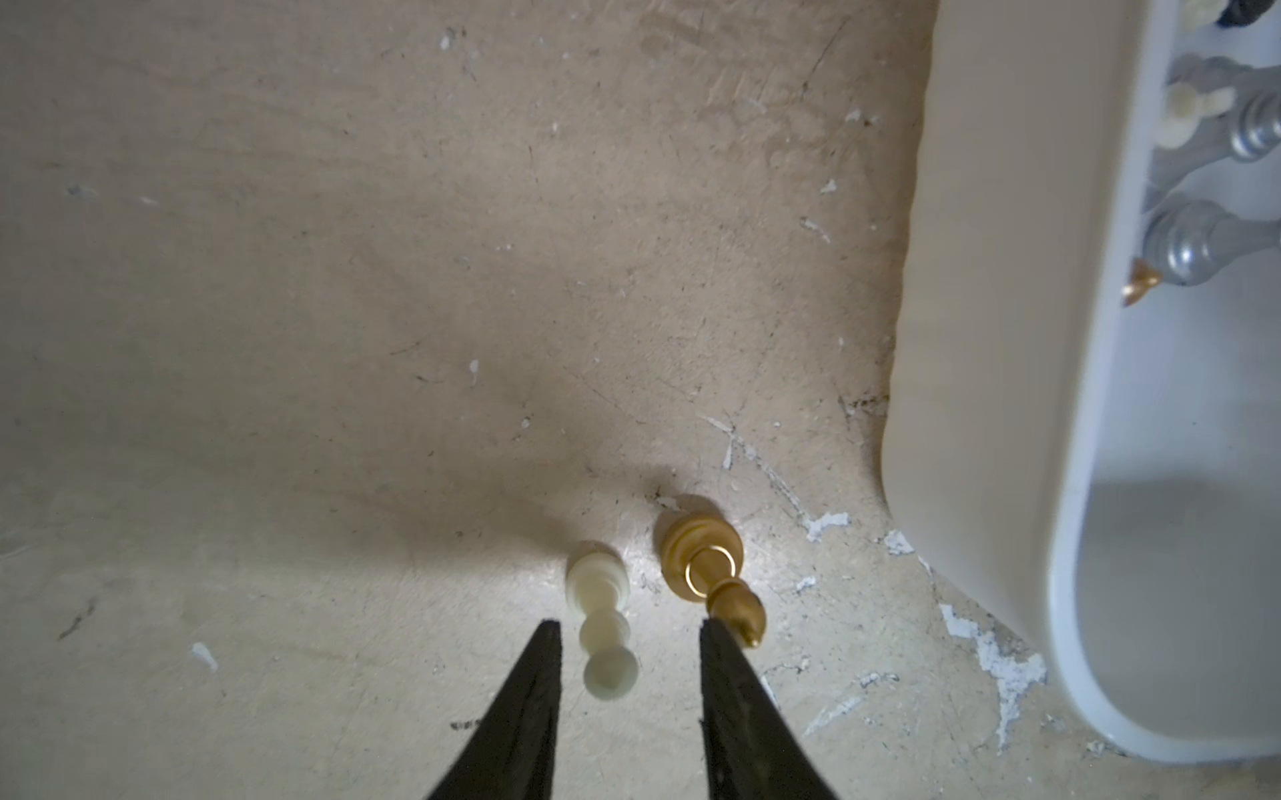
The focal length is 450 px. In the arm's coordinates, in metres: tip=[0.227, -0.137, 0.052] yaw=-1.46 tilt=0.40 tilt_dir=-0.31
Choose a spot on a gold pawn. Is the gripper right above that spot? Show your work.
Gold pawn: pixel (698, 555)
Spot straight below the gripper: (614, 562)
Offset right in the image ≈ 0.024 m
Offset up in the image ≈ 0.003 m
Image right, in the arm's axes = (cos(yaw), sin(yaw)) = (cos(-1.46), sin(-1.46)) = (0.111, -0.994)
Image up, in the arm's axes = (-sin(yaw), cos(yaw)) = (0.994, 0.111)
Move = offset right * image right + offset up * image up = 0.024 * (0.111, -0.994) + 0.003 * (0.994, 0.111) = (0.006, -0.024) m
New position = tip + move = (0.227, -0.137) + (0.006, -0.024) = (0.233, -0.161) m
Length of the move = sqrt(0.006^2 + (-0.024)^2) = 0.025 m
Lined up (within 0.02 m)? 0.025 >= 0.02, so no
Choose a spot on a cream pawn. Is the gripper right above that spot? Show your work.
Cream pawn: pixel (597, 571)
Spot straight below the gripper: (614, 562)
Offset right in the image ≈ -0.004 m
Offset up in the image ≈ -0.002 m
Image right, in the arm's axes = (cos(yaw), sin(yaw)) = (cos(-1.46), sin(-1.46)) = (0.111, -0.994)
Image up, in the arm's axes = (-sin(yaw), cos(yaw)) = (0.994, 0.111)
Move = offset right * image right + offset up * image up = -0.004 * (0.111, -0.994) + (-0.002) * (0.994, 0.111) = (-0.002, 0.004) m
New position = tip + move = (0.227, -0.137) + (-0.002, 0.004) = (0.225, -0.133) m
Length of the move = sqrt((-0.002)^2 + 0.004^2) = 0.004 m
Lined up (within 0.02 m)? 0.004 < 0.02, so yes
